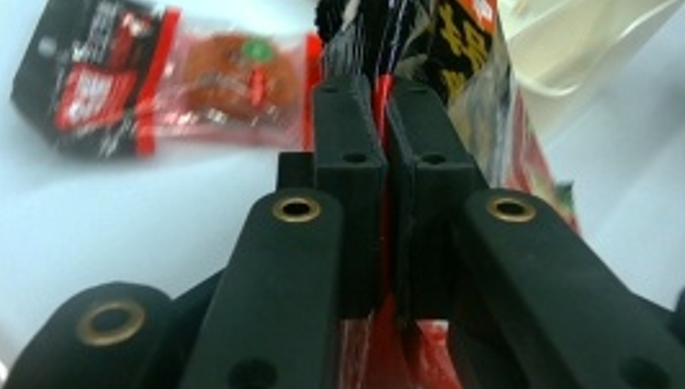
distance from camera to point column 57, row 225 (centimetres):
23.7
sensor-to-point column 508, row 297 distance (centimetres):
6.5
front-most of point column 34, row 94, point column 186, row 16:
point column 34, row 94
